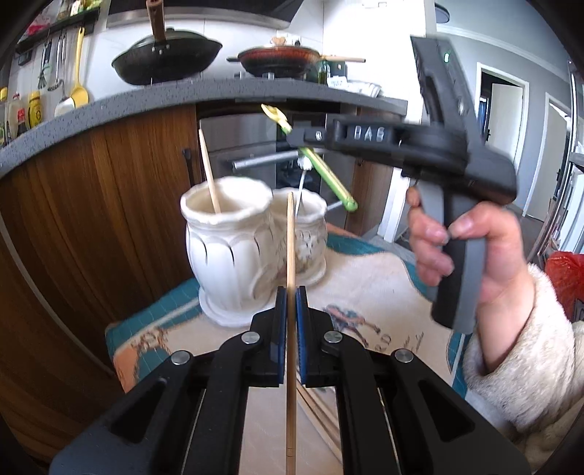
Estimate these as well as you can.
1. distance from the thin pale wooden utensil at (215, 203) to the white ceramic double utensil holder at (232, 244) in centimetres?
6.1 centimeters
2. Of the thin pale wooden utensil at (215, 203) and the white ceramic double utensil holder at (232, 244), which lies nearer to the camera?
the white ceramic double utensil holder
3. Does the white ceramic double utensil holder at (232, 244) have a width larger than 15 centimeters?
no
